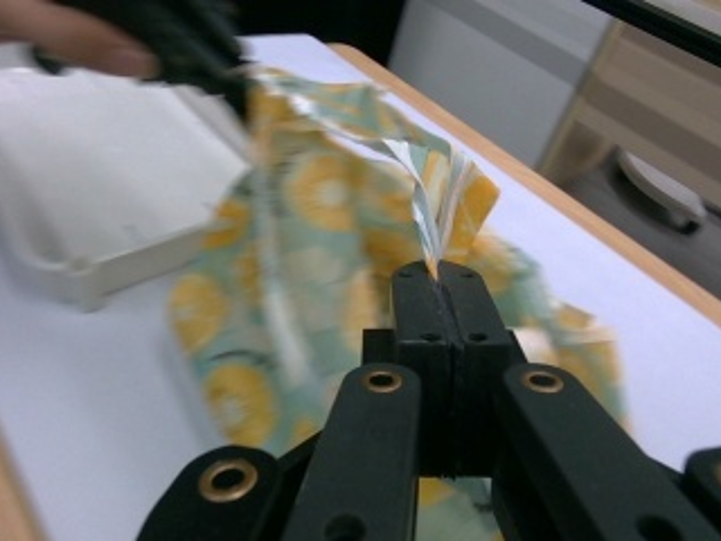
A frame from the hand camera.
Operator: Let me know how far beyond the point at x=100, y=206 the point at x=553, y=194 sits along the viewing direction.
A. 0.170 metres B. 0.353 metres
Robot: A.
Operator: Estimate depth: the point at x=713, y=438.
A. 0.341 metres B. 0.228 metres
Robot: A.
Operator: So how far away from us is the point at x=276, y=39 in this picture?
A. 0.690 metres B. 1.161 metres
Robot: A.
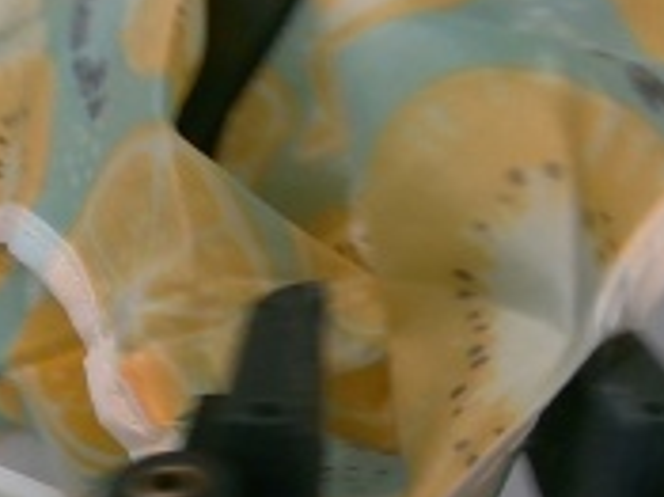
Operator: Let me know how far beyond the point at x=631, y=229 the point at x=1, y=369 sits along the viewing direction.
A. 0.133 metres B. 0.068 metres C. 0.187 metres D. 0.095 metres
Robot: D.
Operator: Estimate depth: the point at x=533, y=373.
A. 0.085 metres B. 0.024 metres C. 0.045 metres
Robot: A.
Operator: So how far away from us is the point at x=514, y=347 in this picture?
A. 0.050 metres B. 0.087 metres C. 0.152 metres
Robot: B.
